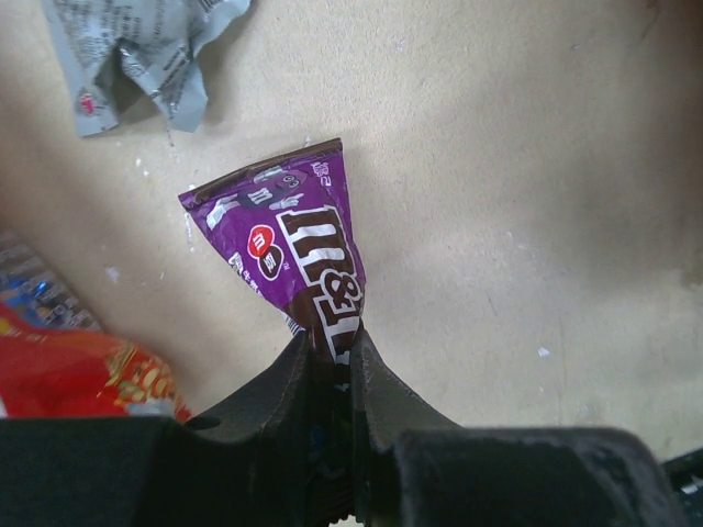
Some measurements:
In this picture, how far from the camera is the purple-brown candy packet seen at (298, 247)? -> about 14.3 cm
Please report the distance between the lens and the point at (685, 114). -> about 18.2 cm
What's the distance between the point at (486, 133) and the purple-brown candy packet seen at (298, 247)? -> about 9.9 cm
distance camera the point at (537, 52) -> about 17.3 cm
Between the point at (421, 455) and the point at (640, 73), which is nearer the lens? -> the point at (421, 455)
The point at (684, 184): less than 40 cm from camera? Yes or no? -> yes
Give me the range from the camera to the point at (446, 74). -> about 17.5 cm
